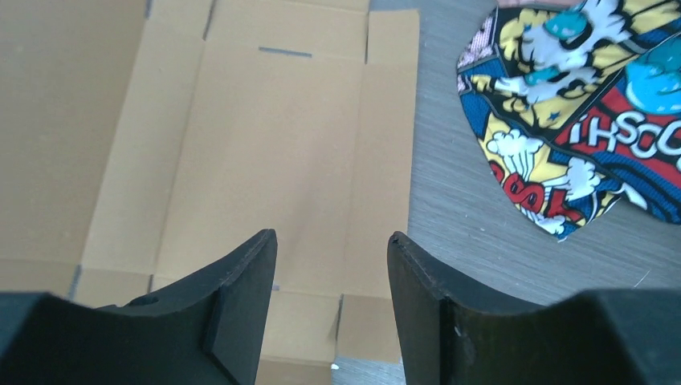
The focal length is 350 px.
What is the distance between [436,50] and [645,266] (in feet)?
1.077

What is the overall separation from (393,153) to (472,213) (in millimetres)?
105

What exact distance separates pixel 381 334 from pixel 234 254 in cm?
26.0

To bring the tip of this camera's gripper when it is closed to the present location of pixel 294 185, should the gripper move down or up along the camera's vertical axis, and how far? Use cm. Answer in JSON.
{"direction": "up", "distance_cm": 3.0}

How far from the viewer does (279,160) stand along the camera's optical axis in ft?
1.190

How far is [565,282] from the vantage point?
1.176ft

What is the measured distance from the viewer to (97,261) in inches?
12.93

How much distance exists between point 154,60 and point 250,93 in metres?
0.111

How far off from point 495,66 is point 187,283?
40.7cm

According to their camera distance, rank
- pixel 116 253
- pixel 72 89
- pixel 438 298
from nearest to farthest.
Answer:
pixel 438 298 → pixel 116 253 → pixel 72 89

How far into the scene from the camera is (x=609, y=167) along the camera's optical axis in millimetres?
358

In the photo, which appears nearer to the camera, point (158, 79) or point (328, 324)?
point (328, 324)

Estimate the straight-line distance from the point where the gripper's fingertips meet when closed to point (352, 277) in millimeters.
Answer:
205

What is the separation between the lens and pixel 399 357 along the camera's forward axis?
33.1 cm

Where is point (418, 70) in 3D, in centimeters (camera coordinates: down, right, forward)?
(-14.4, 9.5, 39.6)

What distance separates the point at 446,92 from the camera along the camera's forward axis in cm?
39.4

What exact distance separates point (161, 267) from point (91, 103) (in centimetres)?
19.1

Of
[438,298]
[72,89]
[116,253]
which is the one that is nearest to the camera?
[438,298]

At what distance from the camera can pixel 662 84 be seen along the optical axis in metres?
0.344

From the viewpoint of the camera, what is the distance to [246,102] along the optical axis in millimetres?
373

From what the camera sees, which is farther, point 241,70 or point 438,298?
point 241,70

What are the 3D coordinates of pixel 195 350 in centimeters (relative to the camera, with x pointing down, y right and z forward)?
(2.9, -2.7, 6.5)

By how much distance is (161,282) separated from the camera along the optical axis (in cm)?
32.9

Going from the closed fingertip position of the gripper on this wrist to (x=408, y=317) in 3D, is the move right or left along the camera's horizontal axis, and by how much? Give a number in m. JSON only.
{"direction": "right", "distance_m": 0.025}

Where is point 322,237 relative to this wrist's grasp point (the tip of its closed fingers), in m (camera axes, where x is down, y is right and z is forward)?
(0.023, -0.011, 0.200)

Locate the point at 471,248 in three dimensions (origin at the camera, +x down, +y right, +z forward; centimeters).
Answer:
(5.3, 14.0, 35.9)

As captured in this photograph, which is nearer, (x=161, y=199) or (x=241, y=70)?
(x=161, y=199)
